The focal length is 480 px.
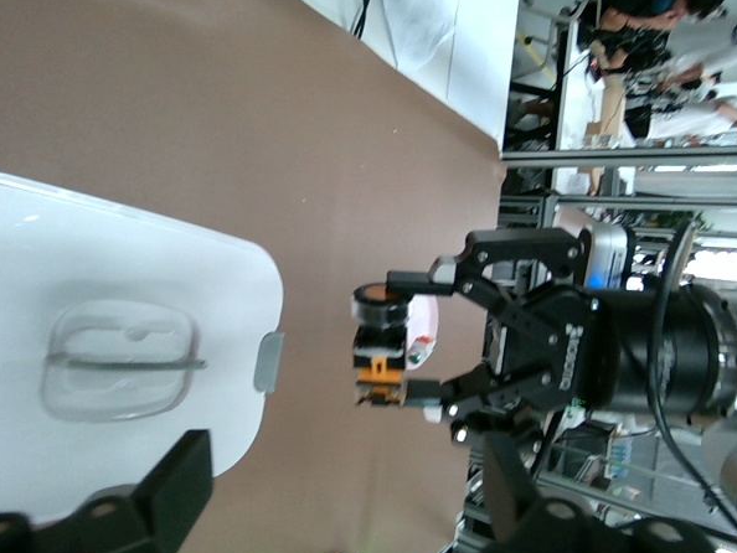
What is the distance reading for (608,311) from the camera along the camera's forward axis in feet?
0.806

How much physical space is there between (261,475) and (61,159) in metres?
0.516

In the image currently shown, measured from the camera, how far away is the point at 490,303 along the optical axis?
0.844 ft

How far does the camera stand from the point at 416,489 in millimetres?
1181

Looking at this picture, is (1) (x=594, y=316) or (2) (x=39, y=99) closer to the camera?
(1) (x=594, y=316)

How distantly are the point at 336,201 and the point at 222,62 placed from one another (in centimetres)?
28.2

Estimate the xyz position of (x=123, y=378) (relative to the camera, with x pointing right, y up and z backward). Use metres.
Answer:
(-0.197, -0.082, -0.388)

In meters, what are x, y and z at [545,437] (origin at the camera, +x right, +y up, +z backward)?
(0.102, -0.093, -0.274)

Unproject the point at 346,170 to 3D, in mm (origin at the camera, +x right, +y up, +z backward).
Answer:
(-37, 180, -820)

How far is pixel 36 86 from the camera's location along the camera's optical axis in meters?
0.443

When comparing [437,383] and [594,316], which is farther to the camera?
[437,383]

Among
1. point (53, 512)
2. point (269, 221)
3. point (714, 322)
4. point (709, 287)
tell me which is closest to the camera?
point (714, 322)

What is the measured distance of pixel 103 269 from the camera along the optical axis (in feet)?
1.194

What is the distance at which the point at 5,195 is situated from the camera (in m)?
0.309

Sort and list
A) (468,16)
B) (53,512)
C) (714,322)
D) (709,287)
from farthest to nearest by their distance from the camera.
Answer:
(468,16), (53,512), (709,287), (714,322)

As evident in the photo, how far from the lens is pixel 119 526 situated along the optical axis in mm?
102

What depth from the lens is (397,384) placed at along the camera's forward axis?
0.275 meters

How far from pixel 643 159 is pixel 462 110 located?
1.627 feet

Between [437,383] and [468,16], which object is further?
[468,16]

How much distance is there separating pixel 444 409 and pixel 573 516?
0.182 meters

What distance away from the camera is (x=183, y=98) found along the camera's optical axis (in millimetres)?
561

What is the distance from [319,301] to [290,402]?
0.551 ft

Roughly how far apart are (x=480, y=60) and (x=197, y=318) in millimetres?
1075
